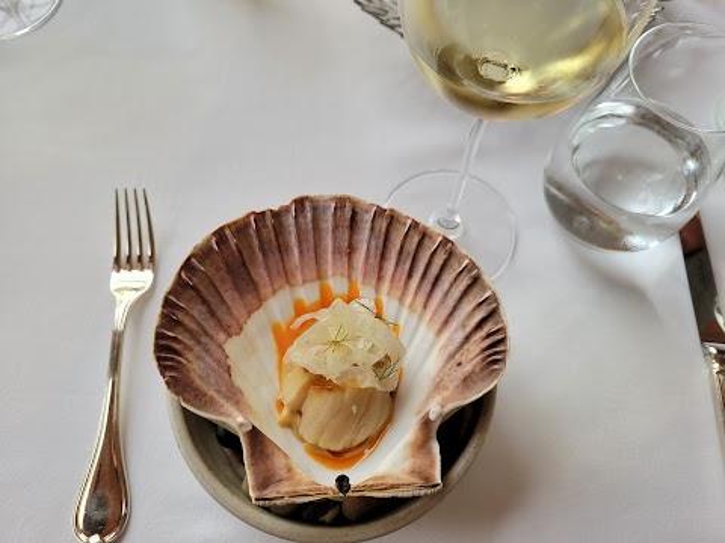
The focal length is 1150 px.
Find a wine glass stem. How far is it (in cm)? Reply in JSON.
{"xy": [461, 178], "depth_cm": 55.8}
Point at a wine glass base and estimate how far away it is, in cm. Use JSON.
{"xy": [473, 211], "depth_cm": 58.2}
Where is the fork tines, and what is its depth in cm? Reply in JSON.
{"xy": [133, 231], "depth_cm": 55.4}
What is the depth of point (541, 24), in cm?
51.5
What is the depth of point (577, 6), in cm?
50.9
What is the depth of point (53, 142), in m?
0.58
